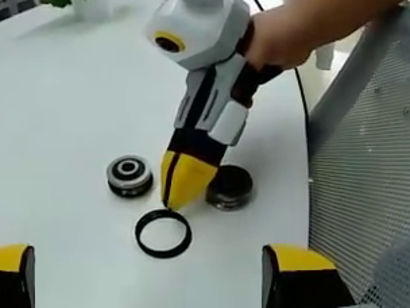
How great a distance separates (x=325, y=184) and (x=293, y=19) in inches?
6.93

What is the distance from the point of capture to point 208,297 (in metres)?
0.190

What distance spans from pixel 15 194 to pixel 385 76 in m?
0.414

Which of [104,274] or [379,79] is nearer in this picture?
[104,274]

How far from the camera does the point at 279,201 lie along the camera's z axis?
263mm

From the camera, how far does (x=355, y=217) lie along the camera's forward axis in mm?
240

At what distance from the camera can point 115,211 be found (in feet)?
0.804

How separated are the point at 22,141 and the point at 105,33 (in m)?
0.463

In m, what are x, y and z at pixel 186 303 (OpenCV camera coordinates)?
(-0.009, 0.107, 0.186)

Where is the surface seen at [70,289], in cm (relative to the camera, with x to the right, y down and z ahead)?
(-9.6, 10.6, 18.2)

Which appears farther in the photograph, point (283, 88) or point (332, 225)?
point (283, 88)

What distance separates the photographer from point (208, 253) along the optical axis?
0.220m

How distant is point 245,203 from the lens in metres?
0.261

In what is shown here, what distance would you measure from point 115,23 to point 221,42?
653 millimetres

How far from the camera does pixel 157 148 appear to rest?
0.315 meters

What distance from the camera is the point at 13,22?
34.35 inches
